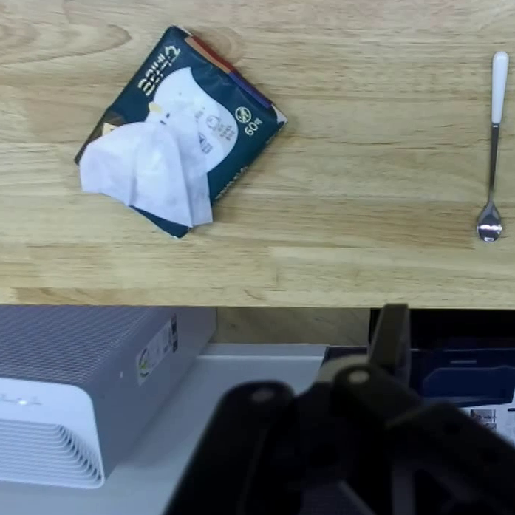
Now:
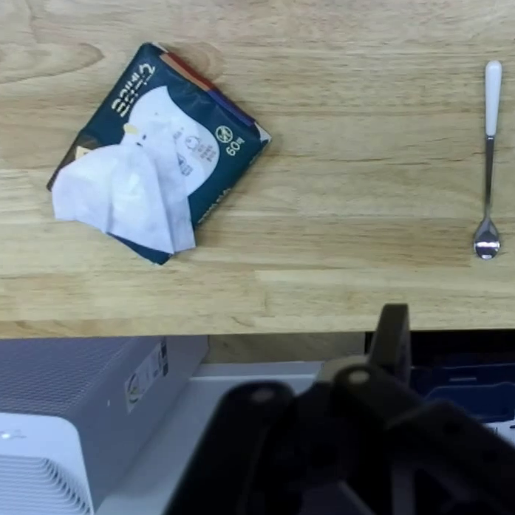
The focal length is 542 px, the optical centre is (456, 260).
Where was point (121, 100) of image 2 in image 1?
[147, 79]
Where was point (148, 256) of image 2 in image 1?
[167, 229]
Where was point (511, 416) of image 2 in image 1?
[509, 399]
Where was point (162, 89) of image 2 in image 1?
[186, 71]
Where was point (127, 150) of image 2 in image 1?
[151, 127]
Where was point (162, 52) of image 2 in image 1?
[187, 36]
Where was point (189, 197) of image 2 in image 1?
[208, 174]
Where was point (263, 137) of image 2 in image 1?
[279, 118]
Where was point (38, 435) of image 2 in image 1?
[54, 403]
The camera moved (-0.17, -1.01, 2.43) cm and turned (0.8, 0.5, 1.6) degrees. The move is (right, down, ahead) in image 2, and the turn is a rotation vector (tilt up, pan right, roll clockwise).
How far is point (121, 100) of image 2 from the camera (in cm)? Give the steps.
Match in image 1: (147, 79)
Lens distortion: small
Without the rotation = (147, 79) rotated by (-0.8, -0.5, -1.6) degrees = (137, 95)
Disparity in x = 137 - 121 = 16 px
Pixels from centre = 137 - 456 = -319 px
Depth = (focal length * move right - pixels from centre * move ahead) / disparity = (542 * (-0.17) - (-319) * 2.43) / 16 = (-92.14 - (-775.17)) / 16 = 683.03 / 16 = 42.7 cm
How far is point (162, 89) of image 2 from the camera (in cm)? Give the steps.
Match in image 1: (186, 71)
Lens distortion: small
Without the rotation = (186, 71) rotated by (-0.8, -0.5, -1.6) degrees = (176, 86)
Disparity in x = 176 - 162 = 14 px
Pixels from centre = 176 - 456 = -280 px
Depth = (focal length * move right - pixels from centre * move ahead) / disparity = (542 * (-0.17) - (-280) * 2.43) / 14 = (-92.14 - (-680.4)) / 14 = 588.26 / 14 = 42.0 cm
